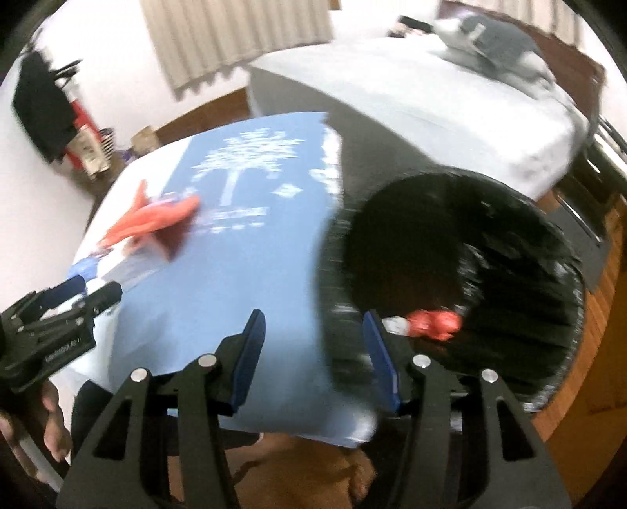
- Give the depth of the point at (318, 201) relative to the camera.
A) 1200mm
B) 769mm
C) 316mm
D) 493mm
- C
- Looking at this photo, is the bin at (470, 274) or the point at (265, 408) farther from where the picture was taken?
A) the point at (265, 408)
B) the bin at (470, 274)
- B
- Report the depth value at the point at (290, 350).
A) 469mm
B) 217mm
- B
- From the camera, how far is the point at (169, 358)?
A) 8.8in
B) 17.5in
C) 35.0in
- A
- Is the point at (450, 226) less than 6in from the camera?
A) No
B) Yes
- A
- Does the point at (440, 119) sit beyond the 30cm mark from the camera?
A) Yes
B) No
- A
